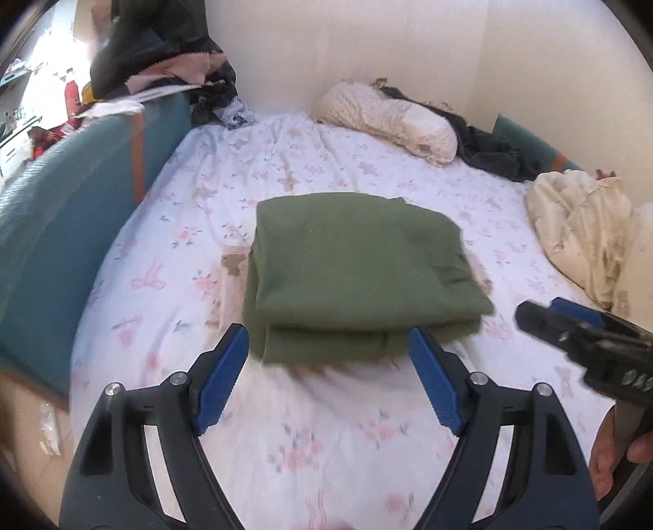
Which of these two is further from the camera: pixel (143, 170), the bed @ (367, 448)?

pixel (143, 170)

Determine whether pixel (445, 224) is positioned farther from the camera than pixel (522, 241). Write 1 for yes and 0 for no.

0

Tell me how far into the scene pixel (529, 361) sits, measured from the camera. I need it in centimetres. Digits only.

25.5

